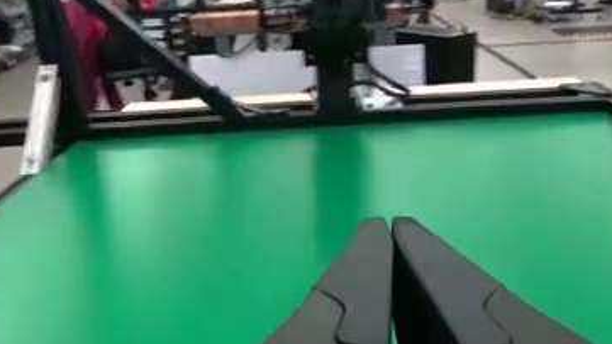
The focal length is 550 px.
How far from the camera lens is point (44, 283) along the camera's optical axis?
1.416 feet

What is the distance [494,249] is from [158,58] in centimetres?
50.3

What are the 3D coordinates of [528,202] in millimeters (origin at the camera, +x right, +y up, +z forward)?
(200, -27, 490)

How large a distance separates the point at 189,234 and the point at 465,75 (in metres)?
2.301

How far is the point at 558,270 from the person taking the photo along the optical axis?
15.41 inches

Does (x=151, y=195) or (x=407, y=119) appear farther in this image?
(x=407, y=119)

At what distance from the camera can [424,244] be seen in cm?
9.1

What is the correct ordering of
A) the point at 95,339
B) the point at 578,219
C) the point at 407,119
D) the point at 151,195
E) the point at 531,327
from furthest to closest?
1. the point at 407,119
2. the point at 151,195
3. the point at 578,219
4. the point at 95,339
5. the point at 531,327

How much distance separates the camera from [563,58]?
3.754 metres

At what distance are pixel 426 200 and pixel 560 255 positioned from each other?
0.436 feet

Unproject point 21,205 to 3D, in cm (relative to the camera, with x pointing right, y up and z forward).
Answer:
(-28.6, -3.4, 56.9)

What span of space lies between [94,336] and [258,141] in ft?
1.186

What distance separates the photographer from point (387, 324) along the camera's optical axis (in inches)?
2.63

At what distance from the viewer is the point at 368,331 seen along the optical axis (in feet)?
0.212

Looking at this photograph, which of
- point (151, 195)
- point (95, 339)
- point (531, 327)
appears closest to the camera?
point (531, 327)

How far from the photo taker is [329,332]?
0.210 feet

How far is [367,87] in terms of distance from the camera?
2.570 ft

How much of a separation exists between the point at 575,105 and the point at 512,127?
11.0 centimetres

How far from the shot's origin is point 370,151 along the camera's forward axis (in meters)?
0.631

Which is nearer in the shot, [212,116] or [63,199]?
[63,199]

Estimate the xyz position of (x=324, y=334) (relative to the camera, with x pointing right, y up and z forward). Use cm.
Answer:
(0.2, -1.9, 6.4)

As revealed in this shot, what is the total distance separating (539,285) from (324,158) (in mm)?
295

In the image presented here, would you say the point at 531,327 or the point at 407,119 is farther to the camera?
the point at 407,119
